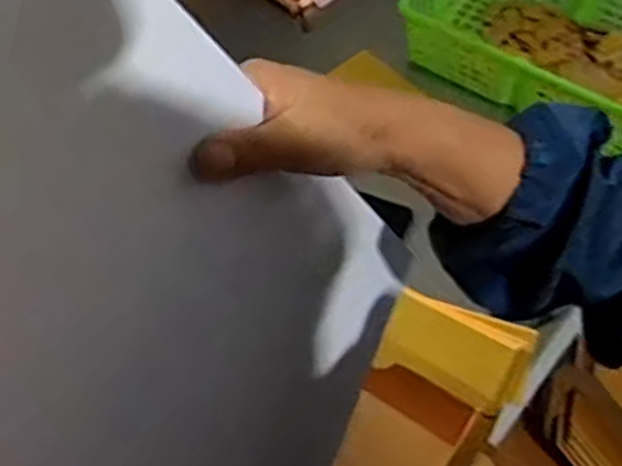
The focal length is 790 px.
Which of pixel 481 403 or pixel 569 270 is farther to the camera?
pixel 481 403

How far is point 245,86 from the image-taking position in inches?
14.11

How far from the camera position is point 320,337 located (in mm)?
483

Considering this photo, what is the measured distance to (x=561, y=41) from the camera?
104.3 centimetres

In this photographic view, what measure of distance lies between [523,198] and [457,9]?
0.733 m

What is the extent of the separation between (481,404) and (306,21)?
2.066 ft

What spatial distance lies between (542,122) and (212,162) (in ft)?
0.596

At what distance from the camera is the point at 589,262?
0.405 metres

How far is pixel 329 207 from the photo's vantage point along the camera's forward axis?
1.461 ft

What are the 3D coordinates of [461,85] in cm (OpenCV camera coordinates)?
(19.3, -19.1, 102.9)

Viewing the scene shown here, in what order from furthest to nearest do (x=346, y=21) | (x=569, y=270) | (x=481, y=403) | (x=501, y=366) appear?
1. (x=346, y=21)
2. (x=501, y=366)
3. (x=481, y=403)
4. (x=569, y=270)

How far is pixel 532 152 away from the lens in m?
0.415

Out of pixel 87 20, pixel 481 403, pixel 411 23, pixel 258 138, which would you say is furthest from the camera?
pixel 411 23

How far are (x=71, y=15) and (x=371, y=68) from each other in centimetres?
77.5

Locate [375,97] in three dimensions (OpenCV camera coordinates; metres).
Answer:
(0.032, -0.068, 0.395)

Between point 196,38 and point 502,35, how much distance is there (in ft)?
2.694

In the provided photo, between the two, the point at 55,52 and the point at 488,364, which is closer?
the point at 55,52

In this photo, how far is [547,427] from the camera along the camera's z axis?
1.233m

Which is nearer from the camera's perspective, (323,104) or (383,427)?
(323,104)

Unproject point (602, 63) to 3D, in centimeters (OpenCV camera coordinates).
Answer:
(37.0, -21.8, 103.2)

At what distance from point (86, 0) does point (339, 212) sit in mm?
217

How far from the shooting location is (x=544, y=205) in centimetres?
40.3

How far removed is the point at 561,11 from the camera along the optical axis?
1070 mm
